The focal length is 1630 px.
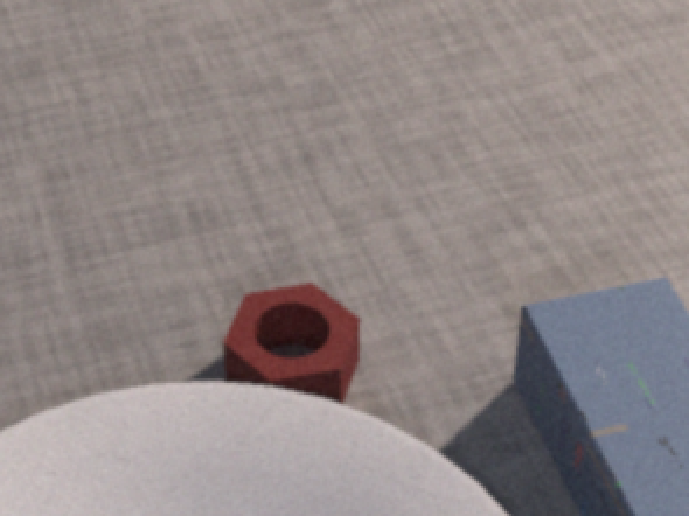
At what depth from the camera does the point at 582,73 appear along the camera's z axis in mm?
644

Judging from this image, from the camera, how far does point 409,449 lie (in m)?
0.486

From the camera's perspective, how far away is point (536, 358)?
503mm

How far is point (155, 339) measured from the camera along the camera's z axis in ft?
1.774

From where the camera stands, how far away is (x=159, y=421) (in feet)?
1.624

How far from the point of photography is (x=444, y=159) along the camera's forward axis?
0.607 m

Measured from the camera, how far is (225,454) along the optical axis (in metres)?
0.491

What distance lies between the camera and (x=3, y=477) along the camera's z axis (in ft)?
1.571
